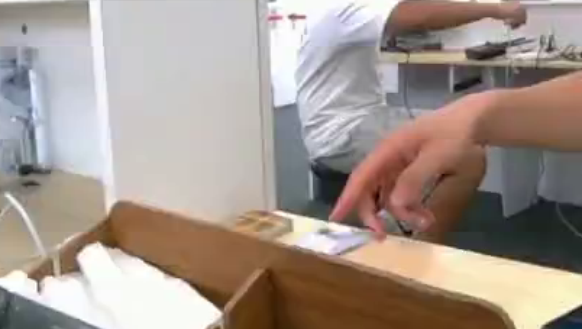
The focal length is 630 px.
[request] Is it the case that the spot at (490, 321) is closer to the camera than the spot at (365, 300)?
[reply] Yes.
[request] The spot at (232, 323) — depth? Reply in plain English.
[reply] Roughly 222 mm from the viewpoint.
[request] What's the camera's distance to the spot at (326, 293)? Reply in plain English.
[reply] It's 223 mm away.
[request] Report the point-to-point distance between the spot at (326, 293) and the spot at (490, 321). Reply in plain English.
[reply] Somewhere around 60 mm.
